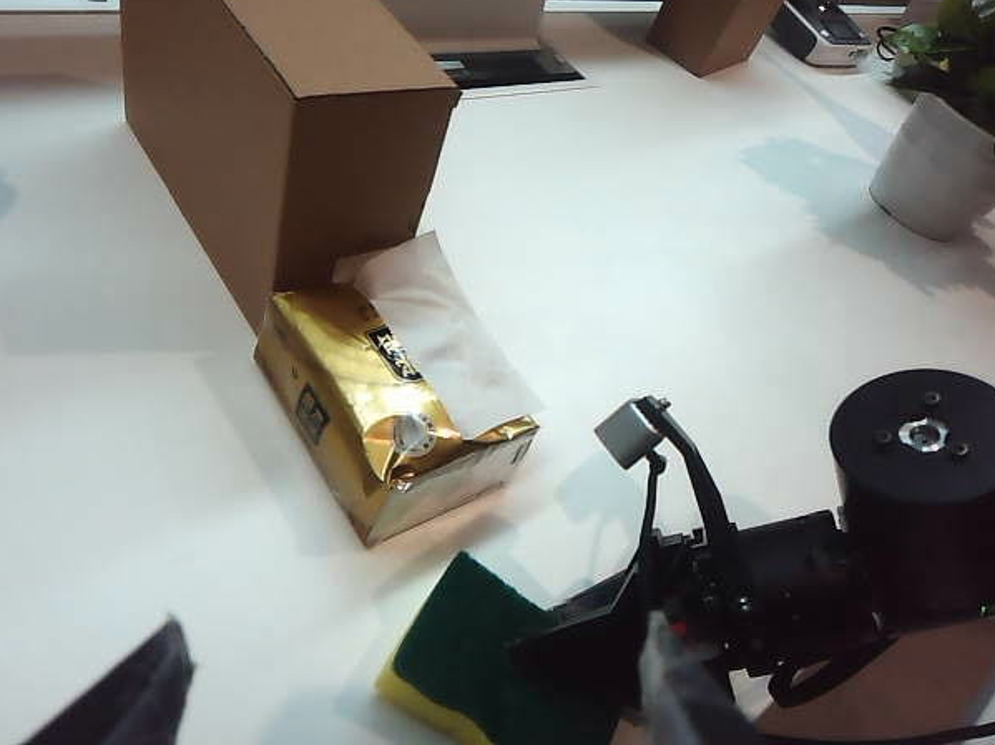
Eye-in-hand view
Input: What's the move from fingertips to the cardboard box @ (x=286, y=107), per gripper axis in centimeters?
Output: Left 8.4 centimeters, up 1.0 centimeters and forward 28.5 centimeters
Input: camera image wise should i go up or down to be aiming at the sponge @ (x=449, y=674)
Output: Down
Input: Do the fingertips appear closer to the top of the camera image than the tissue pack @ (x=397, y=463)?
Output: No
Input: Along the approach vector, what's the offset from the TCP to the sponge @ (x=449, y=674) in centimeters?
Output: 15.5 centimeters
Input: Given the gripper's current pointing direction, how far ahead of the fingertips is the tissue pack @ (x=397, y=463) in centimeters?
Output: 22.4 centimeters
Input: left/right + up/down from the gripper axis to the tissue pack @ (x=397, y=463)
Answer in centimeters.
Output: Left 3.6 centimeters and down 14.4 centimeters
